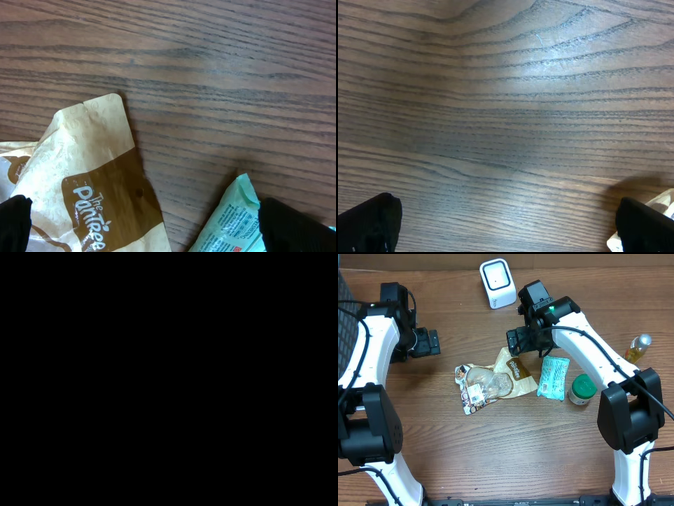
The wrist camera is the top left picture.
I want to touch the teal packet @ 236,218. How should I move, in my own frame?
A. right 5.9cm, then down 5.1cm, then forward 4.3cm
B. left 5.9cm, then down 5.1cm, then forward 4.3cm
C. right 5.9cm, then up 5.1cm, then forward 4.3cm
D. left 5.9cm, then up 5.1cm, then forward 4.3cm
A. right 5.9cm, then down 5.1cm, then forward 4.3cm
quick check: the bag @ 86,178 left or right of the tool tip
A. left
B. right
A. left
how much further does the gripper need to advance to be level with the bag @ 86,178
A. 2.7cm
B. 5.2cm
B. 5.2cm
